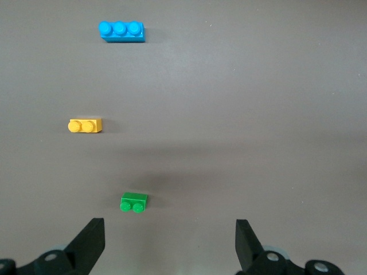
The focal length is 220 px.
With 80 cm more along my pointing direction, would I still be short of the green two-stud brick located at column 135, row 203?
No.
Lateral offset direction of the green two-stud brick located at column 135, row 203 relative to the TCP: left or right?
Left.
